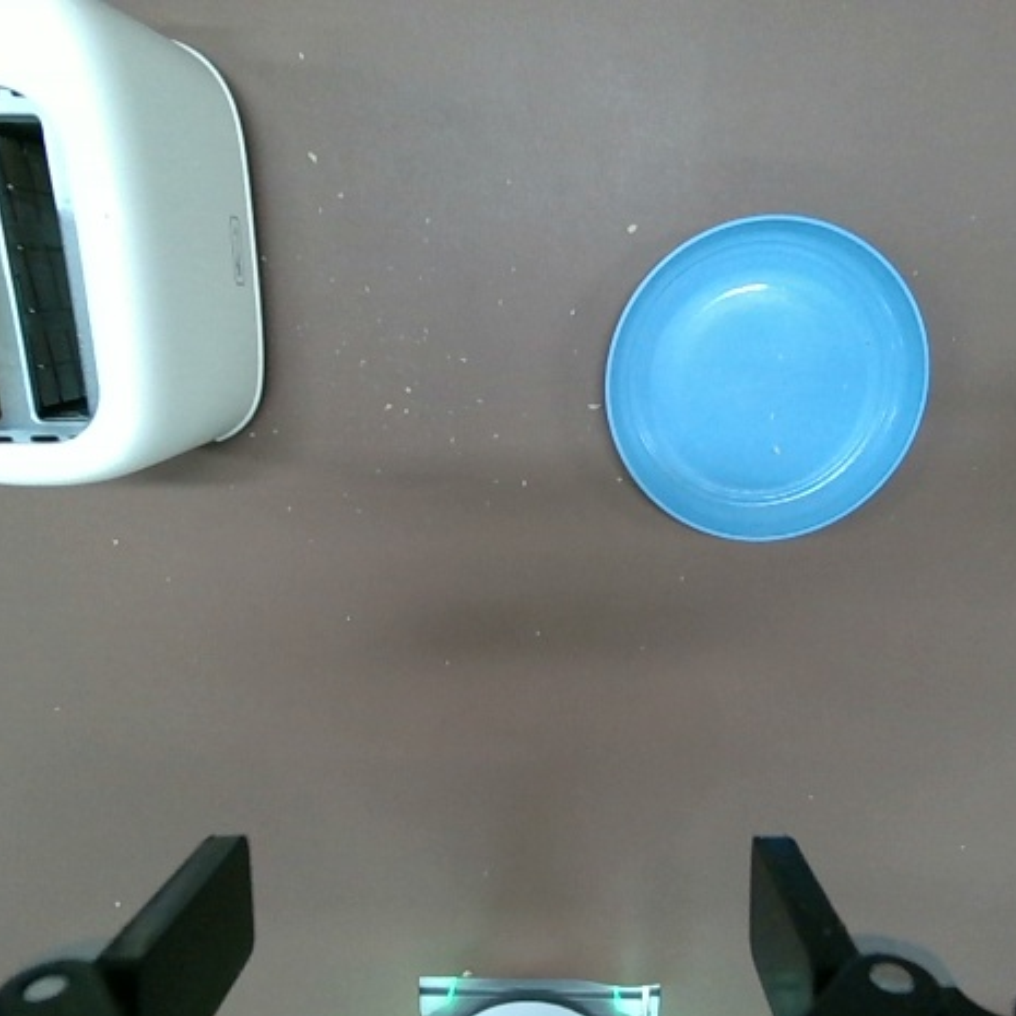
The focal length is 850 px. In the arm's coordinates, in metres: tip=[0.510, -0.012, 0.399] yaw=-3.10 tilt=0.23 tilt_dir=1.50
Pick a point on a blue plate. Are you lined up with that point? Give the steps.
Blue plate: at (765, 383)
Going straight down, the gripper lands at: (556, 433)
Gap right in the picture: about 0.133 m
Gap up in the picture: about 0.031 m
Picture right, in the arm's axes = (cos(yaw), sin(yaw)) = (cos(-3.10), sin(-3.10)) = (-0.999, -0.042)
Picture up, in the arm's axes = (-sin(yaw), cos(yaw)) = (0.042, -0.999)
Move = gap right * picture right + gap up * picture up = 0.133 * (-0.999, -0.042) + 0.031 * (0.042, -0.999) = (-0.132, -0.037) m
New position = tip + move = (0.510, -0.012) + (-0.132, -0.037) = (0.378, -0.049) m
Distance to move = sqrt((-0.132)^2 + (-0.037)^2) = 0.137 m
Lined up (within 0.02 m)? 0.137 >= 0.02, so no
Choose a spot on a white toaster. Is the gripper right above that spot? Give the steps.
White toaster: at (92, 140)
Going straight down, the gripper lands at: (556, 433)
Gap right in the picture: about -0.190 m
Gap up in the picture: about 0.162 m
Picture right, in the arm's axes = (cos(yaw), sin(yaw)) = (cos(-3.10), sin(-3.10)) = (-0.999, -0.042)
Picture up, in the arm's axes = (-sin(yaw), cos(yaw)) = (0.042, -0.999)
Move = gap right * picture right + gap up * picture up = -0.190 * (-0.999, -0.042) + 0.162 * (0.042, -0.999) = (0.197, -0.154) m
New position = tip + move = (0.510, -0.012) + (0.197, -0.154) = (0.707, -0.166) m
Distance to move = sqrt(0.197^2 + (-0.154)^2) = 0.250 m
Lined up (within 0.02 m)? 0.250 >= 0.02, so no
